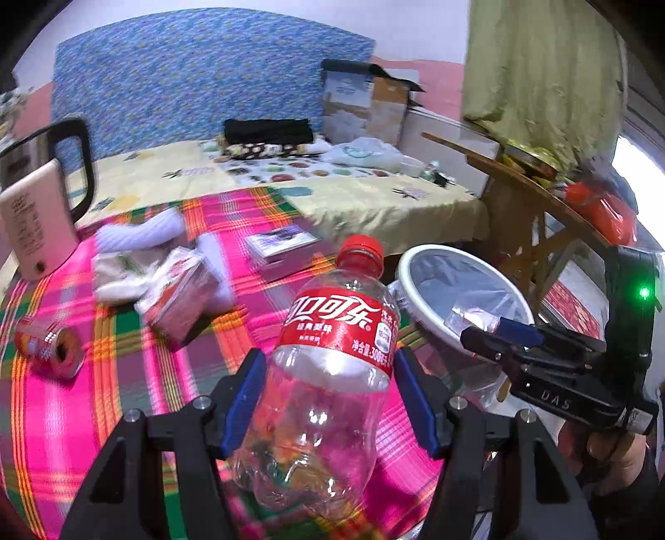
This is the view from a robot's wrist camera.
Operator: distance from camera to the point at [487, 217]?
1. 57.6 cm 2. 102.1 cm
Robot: 2.
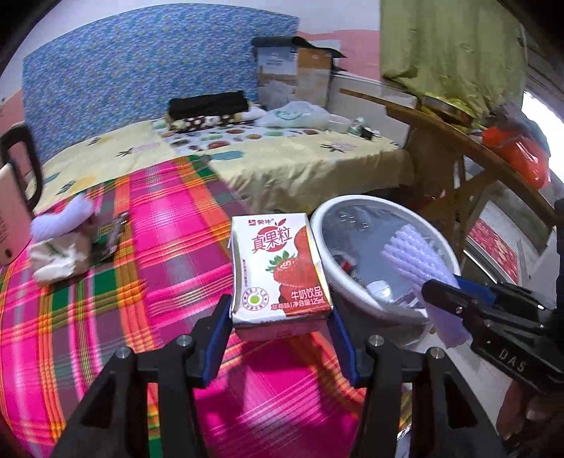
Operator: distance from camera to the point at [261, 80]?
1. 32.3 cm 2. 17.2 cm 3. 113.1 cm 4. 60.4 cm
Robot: 3.
